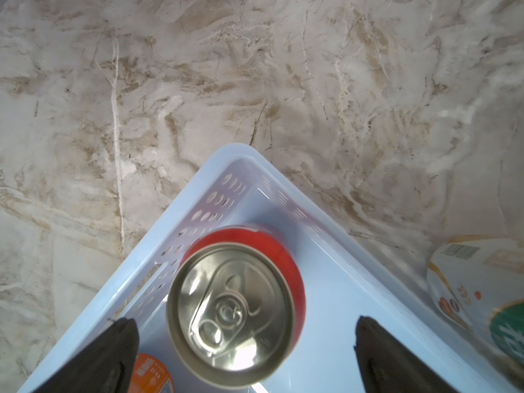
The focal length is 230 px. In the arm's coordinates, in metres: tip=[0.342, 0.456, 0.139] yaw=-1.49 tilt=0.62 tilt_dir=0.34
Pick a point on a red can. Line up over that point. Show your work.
Red can: at (236, 303)
Where the gripper would land: (248, 328)
Error right in the picture ≈ -0.005 m
Error up in the picture ≈ 0.008 m
Picture right, in the arm's axes = (cos(yaw), sin(yaw)) = (cos(-1.49), sin(-1.49)) = (0.081, -0.997)
Picture up, in the arm's axes = (-sin(yaw), cos(yaw)) = (0.997, 0.081)
Move = error right × picture right + error up × picture up = -0.005 × (0.081, -0.997) + 0.008 × (0.997, 0.081) = (0.008, 0.006) m
Target = tip + move = (0.342, 0.456) + (0.008, 0.006) = (0.350, 0.462) m
Distance to move = √(0.008² + 0.006²) = 0.010 m
Lined up already (within 0.02 m)? 0.010 < 0.02, so yes
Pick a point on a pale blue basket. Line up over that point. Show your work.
Pale blue basket: at (363, 289)
Where the gripper would land: (248, 328)
Error right in the picture ≈ 0.076 m
Error up in the picture ≈ -0.007 m, ignoring height (the point only appears above the landing spot because of the viewpoint)
Picture right, in the arm's axes = (cos(yaw), sin(yaw)) = (cos(-1.49), sin(-1.49)) = (0.081, -0.997)
Picture up, in the arm's axes = (-sin(yaw), cos(yaw)) = (0.997, 0.081)
Move = error right × picture right + error up × picture up = 0.076 × (0.081, -0.997) + (-0.007) × (0.997, 0.081) = (-0.001, -0.076) m
Target = tip + move = (0.342, 0.456) + (-0.001, -0.076) = (0.341, 0.380) m
Distance to move = √((-0.001)² + (-0.076)²) = 0.076 m
Lined up already (within 0.02 m)? 0.076 ≥ 0.02, so no
